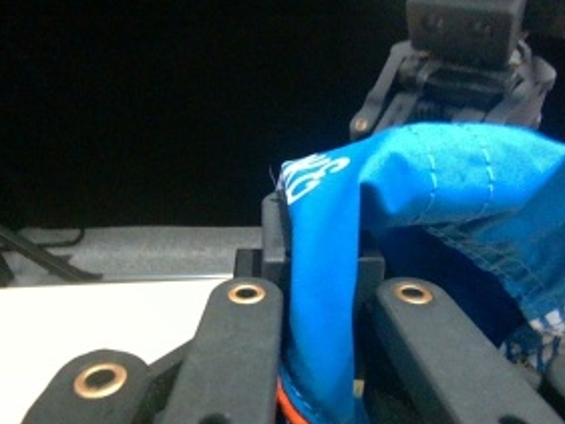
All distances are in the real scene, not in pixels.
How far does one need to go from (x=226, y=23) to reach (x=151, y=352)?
1025 millimetres

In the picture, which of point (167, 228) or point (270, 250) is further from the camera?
point (167, 228)

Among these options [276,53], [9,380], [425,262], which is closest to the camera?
[425,262]

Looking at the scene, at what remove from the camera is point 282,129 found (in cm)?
138.3

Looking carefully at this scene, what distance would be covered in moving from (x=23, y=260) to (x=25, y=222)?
0.141 meters

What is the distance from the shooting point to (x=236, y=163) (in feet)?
4.776

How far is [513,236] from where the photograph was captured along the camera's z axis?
0.292 ft

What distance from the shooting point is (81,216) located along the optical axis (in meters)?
1.574

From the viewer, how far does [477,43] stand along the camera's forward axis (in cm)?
19.0

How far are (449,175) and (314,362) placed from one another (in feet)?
0.132

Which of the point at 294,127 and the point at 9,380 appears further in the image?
the point at 294,127

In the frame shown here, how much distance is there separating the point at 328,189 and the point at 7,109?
1558 mm

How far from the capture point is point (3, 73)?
4.150 feet

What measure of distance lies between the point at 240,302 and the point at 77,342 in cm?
43.7

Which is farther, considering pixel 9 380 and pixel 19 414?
pixel 9 380

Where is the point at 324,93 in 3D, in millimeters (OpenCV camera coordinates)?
(125, -355, 1314)

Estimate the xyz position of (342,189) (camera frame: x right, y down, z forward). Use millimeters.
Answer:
(11, -4, 78)

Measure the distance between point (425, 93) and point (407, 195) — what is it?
144mm

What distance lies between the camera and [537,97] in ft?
0.620

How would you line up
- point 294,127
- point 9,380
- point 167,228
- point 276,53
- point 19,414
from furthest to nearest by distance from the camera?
point 167,228, point 294,127, point 276,53, point 9,380, point 19,414

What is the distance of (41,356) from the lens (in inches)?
16.85

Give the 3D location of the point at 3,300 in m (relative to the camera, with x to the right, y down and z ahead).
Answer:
(-0.334, 0.106, 0.505)

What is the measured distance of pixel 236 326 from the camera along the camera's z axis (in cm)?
6.6
